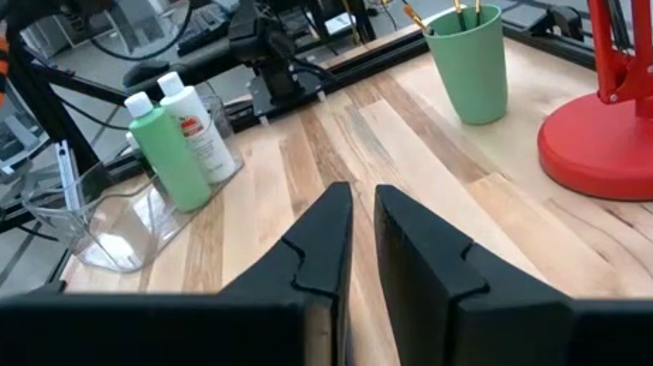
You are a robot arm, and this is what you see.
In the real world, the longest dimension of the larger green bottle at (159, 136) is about 166mm.
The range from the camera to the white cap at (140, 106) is 568mm.
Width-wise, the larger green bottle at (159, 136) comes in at 52mm.
